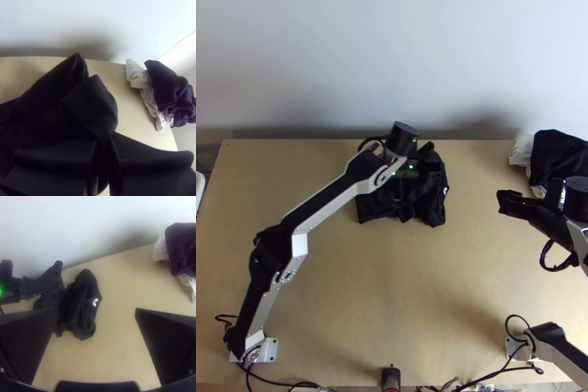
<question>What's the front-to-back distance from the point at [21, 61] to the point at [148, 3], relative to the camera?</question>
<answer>About 8.2 cm.</answer>
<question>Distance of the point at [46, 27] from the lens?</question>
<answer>About 34.7 cm.</answer>
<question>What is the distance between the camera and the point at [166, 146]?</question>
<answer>About 43.8 cm.</answer>
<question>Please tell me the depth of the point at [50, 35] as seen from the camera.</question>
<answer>About 38.6 cm.</answer>
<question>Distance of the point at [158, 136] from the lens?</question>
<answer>About 43.3 cm.</answer>
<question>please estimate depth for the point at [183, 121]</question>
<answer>About 41.9 cm.</answer>
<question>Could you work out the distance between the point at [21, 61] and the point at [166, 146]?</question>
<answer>About 59.2 cm.</answer>
